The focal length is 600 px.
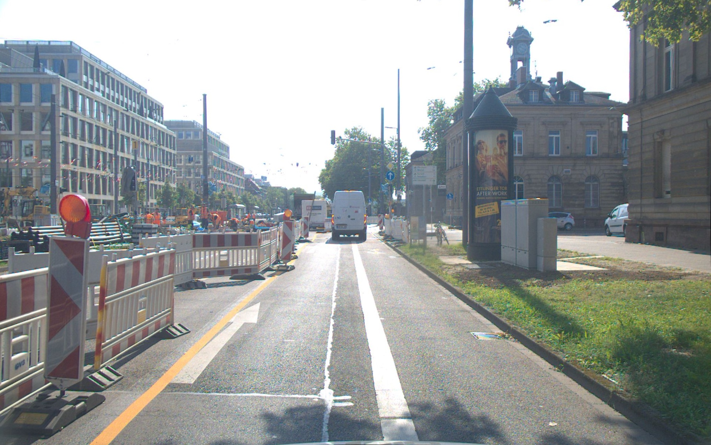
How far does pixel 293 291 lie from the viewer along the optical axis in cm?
1180

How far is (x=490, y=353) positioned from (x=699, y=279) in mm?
6199

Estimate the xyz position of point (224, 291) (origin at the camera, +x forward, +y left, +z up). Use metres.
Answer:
(11.47, 2.62, -1.32)

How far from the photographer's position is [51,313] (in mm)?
4584

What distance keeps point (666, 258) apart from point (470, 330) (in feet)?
34.2

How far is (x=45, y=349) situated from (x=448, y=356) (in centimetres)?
397

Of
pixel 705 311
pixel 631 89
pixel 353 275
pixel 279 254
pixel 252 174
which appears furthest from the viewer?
pixel 252 174

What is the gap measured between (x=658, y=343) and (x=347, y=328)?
3808mm

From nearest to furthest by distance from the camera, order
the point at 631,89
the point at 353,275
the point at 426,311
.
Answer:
the point at 426,311
the point at 353,275
the point at 631,89

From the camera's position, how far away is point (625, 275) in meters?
12.2

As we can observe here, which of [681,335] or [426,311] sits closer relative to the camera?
[681,335]

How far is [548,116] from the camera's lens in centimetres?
5300

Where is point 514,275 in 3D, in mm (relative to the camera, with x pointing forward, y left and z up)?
(13222, -3381, -1192)

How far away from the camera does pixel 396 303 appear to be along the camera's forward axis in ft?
34.4

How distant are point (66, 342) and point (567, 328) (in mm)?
5526

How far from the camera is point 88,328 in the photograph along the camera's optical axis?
4.57 metres

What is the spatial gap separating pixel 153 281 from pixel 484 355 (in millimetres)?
3783

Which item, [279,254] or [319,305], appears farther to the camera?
[279,254]

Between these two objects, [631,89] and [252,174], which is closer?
[631,89]

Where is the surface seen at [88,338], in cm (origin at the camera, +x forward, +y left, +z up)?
(458, 209, -87)

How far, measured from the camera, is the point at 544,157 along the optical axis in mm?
52694

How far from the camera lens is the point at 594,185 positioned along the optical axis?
5321 centimetres

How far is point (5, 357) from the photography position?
13.7 feet
